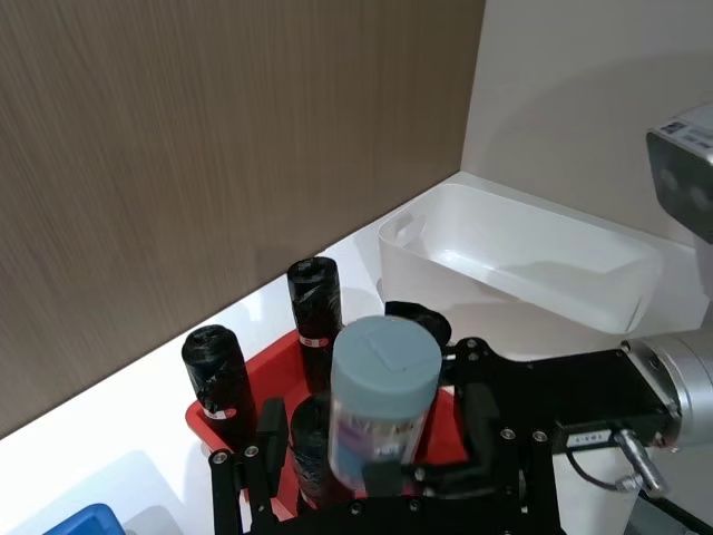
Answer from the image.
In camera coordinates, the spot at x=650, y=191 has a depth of 0.736 m.
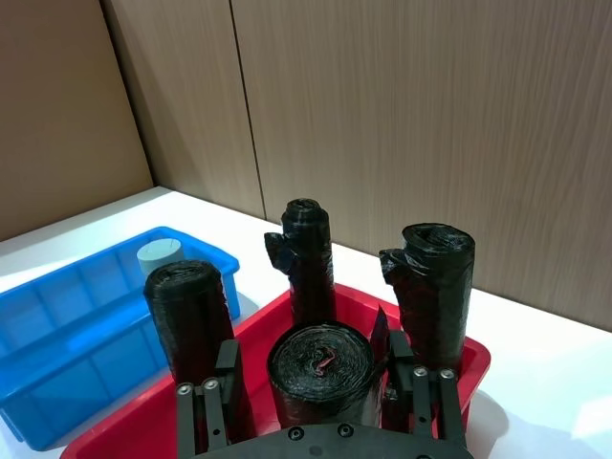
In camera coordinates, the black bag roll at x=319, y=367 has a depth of 0.152 m.
